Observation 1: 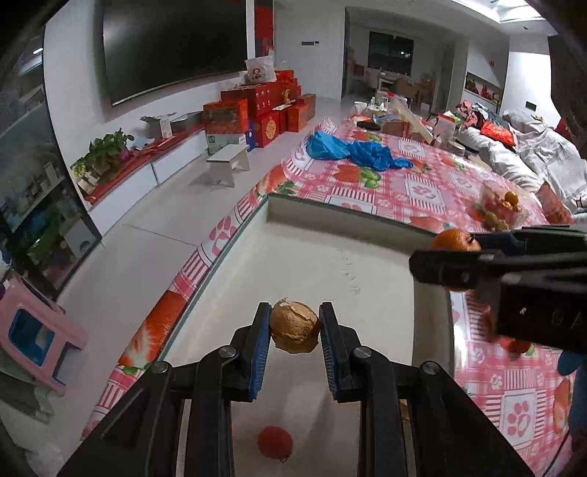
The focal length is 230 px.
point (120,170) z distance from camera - 1041 mm
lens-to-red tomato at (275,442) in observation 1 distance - 116 mm
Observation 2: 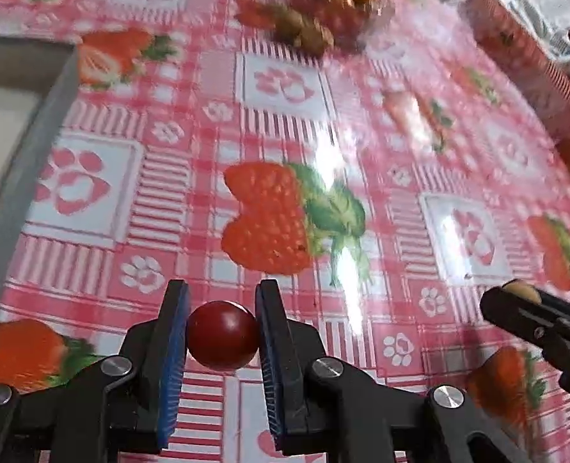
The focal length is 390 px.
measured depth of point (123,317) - 156 mm
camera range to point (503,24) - 521 mm
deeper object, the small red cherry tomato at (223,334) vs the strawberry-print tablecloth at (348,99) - the strawberry-print tablecloth
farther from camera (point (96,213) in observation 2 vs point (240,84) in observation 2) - point (240,84) in observation 2
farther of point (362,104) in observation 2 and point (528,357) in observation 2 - point (362,104) in observation 2
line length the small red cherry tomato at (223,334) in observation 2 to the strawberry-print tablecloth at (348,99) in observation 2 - 245 mm
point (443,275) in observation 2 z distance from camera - 230 mm
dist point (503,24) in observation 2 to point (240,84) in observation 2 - 530 mm
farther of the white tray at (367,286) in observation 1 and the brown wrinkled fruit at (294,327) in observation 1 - the white tray
